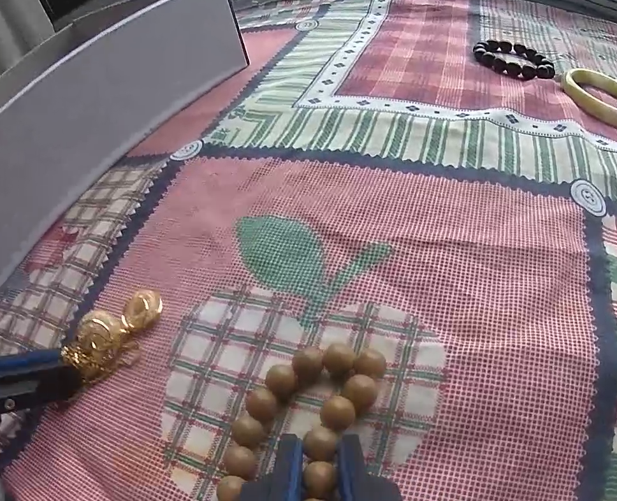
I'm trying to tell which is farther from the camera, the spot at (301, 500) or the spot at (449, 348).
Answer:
The spot at (449, 348)
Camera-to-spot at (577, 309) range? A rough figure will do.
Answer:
133 mm
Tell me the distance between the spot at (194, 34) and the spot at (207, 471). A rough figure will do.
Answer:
316 mm
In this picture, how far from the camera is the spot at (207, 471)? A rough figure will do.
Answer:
121 mm
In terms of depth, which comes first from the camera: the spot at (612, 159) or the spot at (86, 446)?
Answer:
The spot at (86, 446)
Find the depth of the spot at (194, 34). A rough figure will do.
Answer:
284 mm
